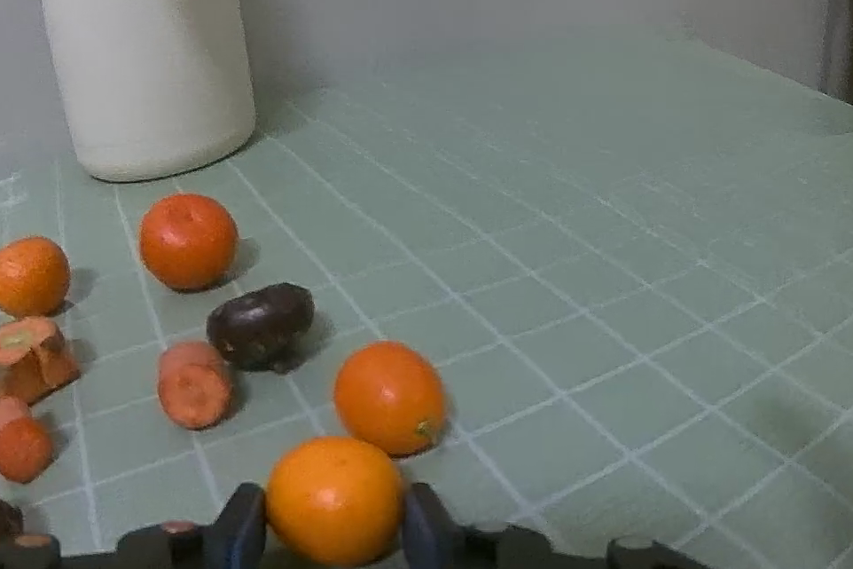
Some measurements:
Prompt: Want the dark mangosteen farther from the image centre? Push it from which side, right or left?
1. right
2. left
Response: 1

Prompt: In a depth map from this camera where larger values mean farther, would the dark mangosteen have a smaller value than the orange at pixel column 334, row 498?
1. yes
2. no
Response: 2

